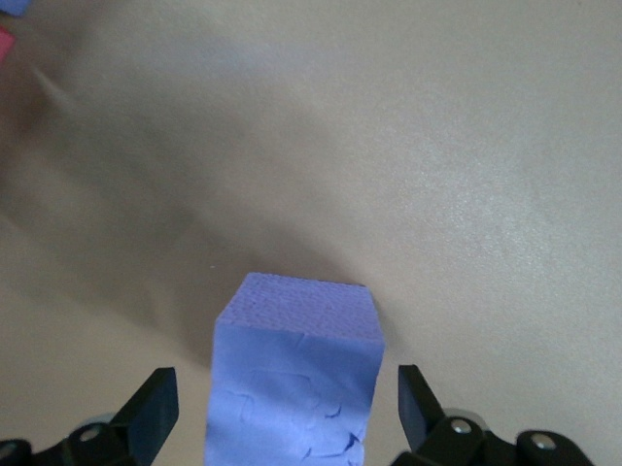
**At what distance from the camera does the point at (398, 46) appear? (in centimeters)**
16.1

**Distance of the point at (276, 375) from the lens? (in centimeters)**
13.1

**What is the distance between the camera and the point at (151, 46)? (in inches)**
6.5

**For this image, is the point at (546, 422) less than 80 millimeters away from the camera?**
No.

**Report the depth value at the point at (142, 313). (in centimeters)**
19.0

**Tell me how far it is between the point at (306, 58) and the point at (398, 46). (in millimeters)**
40

